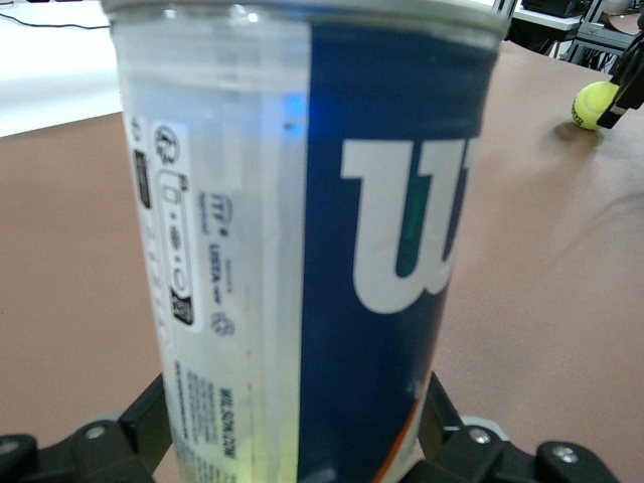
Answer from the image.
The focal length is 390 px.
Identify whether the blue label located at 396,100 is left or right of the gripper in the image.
Right.
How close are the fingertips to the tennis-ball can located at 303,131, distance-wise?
Around 12.2 centimeters.
